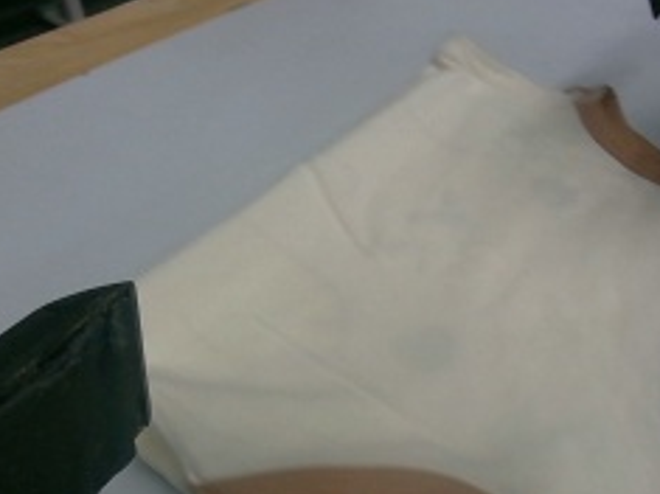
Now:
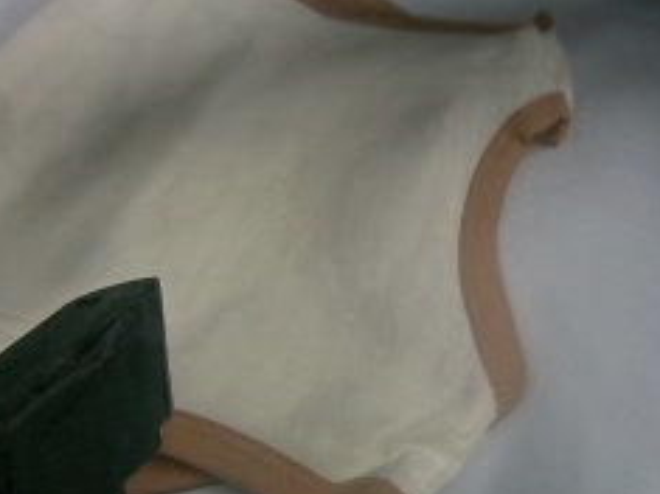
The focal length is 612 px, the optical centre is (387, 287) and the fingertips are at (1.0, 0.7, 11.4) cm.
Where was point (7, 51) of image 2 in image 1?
[355, 134]
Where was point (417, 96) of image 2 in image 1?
out of view
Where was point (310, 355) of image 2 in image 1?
out of view
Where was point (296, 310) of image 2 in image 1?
[628, 453]
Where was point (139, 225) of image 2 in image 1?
[474, 328]
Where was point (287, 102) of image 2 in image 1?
[603, 245]
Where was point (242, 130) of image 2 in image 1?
[563, 261]
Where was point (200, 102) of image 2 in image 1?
[521, 223]
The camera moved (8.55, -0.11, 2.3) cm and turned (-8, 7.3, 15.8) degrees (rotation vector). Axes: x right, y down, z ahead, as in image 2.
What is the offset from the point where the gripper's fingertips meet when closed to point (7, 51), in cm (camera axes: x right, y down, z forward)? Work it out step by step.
In image 1: (355, 134)
Lens distortion: small
Without the rotation = (355, 134) rotated by (8, -7.3, -15.8) degrees = (218, 63)
Disparity in x = 218 - 7 = 211 px
Pixels from centre = 218 - 387 = -169 px
Depth = (focal length * move right - pixels from centre * move ahead) / disparity = (612 * 8.55 - (-169) * 2.3) / 211 = (5232.6 - (-388.7)) / 211 = 5621.3 / 211 = 26.6 cm
Right of the camera: about -16.8 cm
Down from the camera: about -10.4 cm
From the fingertips = (right, down, depth) - fingertips = (-16.8, -10.4, 26.6) - (1.0, 0.7, 11.4) = (-17.8, -11.1, 15.2) cm
Is that point where the fingertips would close? no
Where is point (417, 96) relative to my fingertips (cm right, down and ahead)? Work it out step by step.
In image 1: out of view, so can't triangulate
Depth by eye: about 24.1 cm
Right of the camera = (x - centre x) * depth / focal length = (417 - 387) * 24.1 / 612 = 1.2 cm
Down from the camera = (y - centre y) * depth / focal length = (96 - 287) * 24.1 / 612 = -7.5 cm
From the fingertips = (right, down, depth) - fingertips = (1.2, -7.5, 24.1) - (1.0, 0.7, 11.4) = (0.2, -8.2, 12.7) cm
Is that point where the fingertips would close? no
